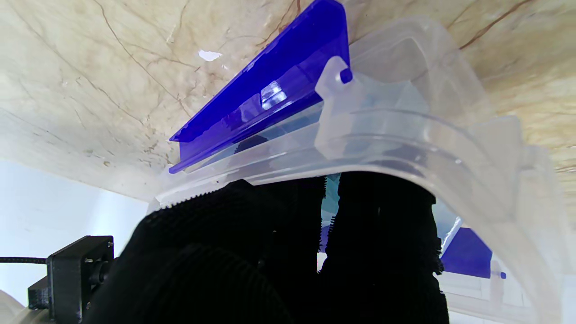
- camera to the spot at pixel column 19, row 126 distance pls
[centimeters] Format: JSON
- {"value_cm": 30.9}
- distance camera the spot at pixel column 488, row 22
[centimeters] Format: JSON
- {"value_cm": 8.0}
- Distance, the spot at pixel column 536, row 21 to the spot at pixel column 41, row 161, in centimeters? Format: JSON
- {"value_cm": 75.5}
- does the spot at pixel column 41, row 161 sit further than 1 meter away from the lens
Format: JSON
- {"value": false}
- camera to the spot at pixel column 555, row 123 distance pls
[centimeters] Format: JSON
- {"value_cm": 11.4}
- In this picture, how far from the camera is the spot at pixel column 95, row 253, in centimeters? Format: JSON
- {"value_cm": 15.4}
